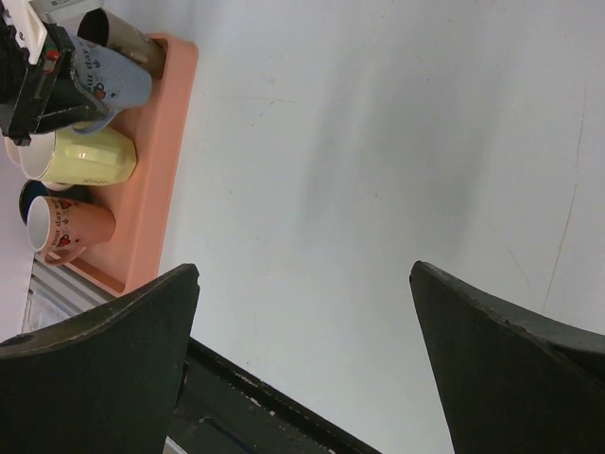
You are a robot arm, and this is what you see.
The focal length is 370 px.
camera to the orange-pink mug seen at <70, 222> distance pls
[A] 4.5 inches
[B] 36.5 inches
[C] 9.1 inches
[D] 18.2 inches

D

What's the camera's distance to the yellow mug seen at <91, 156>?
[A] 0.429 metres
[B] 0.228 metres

A

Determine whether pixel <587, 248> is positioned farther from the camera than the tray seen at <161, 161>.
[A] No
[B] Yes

A

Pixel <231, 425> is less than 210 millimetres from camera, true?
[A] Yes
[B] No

B

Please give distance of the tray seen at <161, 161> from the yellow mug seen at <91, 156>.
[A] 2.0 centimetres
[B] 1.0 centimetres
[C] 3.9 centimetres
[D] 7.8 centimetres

D

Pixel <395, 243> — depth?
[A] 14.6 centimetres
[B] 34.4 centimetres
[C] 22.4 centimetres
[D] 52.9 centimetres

B

